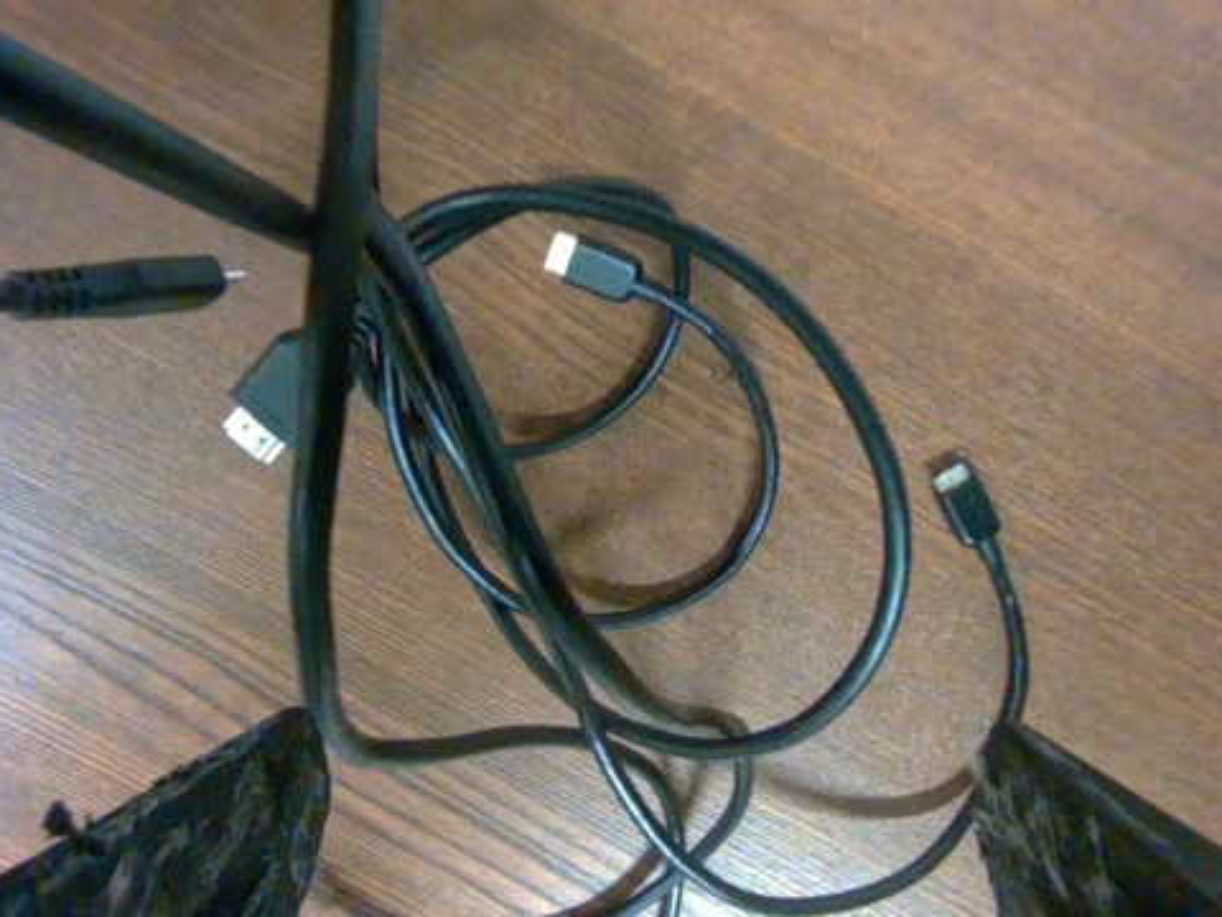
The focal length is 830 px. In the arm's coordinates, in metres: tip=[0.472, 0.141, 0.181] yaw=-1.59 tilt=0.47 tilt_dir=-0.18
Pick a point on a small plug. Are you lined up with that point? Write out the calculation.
Small plug: pixel (591, 266)
Spot straight below the gripper: (619, 576)
Offset right in the picture ≈ -0.010 m
Offset up in the picture ≈ 0.102 m
Picture right, in the arm's axes = (cos(yaw), sin(yaw)) = (cos(-1.59), sin(-1.59)) = (-0.019, -1.000)
Picture up, in the arm's axes = (-sin(yaw), cos(yaw)) = (1.000, -0.019)
Move = offset right × picture right + offset up × picture up = -0.010 × (-0.019, -1.000) + 0.102 × (1.000, -0.019) = (0.102, 0.008) m
Goal = tip + move = (0.472, 0.141) + (0.102, 0.008) = (0.574, 0.149) m
Length of the move = √(0.102² + 0.008²) = 0.102 m
Lined up (within 0.02 m)? 0.102 ≥ 0.02, so no
